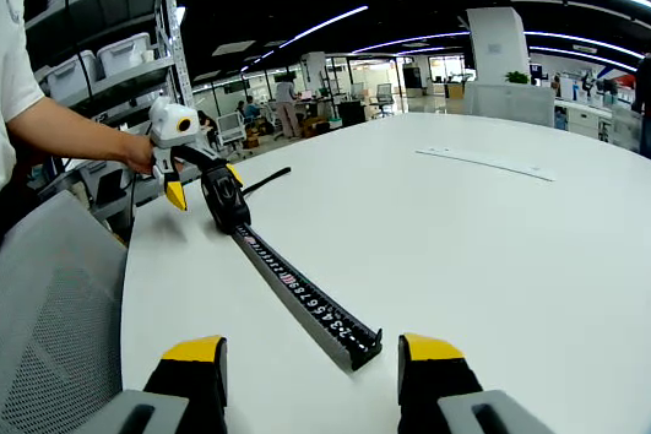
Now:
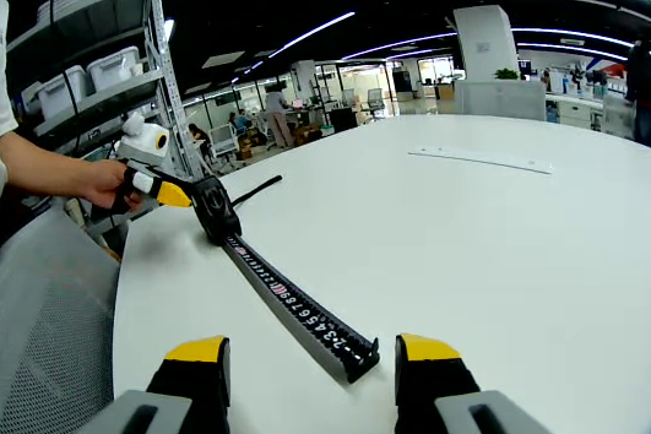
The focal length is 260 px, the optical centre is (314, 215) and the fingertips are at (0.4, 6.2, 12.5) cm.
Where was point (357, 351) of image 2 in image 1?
[361, 341]
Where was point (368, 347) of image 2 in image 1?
[372, 337]
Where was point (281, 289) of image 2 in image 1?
[290, 279]
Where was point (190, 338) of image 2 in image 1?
[188, 338]
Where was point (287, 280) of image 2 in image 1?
[296, 270]
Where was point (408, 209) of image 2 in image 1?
[414, 207]
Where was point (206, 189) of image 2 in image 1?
[218, 178]
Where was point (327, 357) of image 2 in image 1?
[334, 345]
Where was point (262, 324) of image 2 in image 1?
[271, 313]
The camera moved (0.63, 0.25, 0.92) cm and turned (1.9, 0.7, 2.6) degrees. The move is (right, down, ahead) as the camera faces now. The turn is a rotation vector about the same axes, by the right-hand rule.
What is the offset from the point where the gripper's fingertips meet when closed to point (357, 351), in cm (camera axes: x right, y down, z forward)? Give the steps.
Same point in image 1: (361, 341)
Lens distortion: too large to triangulate
Depth by eye ~ 13.2 cm
Right of the camera ~ 2.5 cm
Down from the camera ~ 7.7 cm
Offset = (right, down, depth) - fingertips = (2.5, 7.7, 13.2) - (0.4, 6.2, 12.5) = (2.1, 1.5, 0.7) cm
Between the fingers? maybe
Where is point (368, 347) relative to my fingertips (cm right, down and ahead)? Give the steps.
Same point in image 1: (372, 337)
Lens distortion: too large to triangulate
Depth by eye ~ 13.3 cm
Right of the camera ~ 3.1 cm
Down from the camera ~ 7.6 cm
Offset = (right, down, depth) - fingertips = (3.1, 7.6, 13.3) - (0.4, 6.2, 12.5) = (2.7, 1.4, 0.8) cm
Between the fingers? maybe
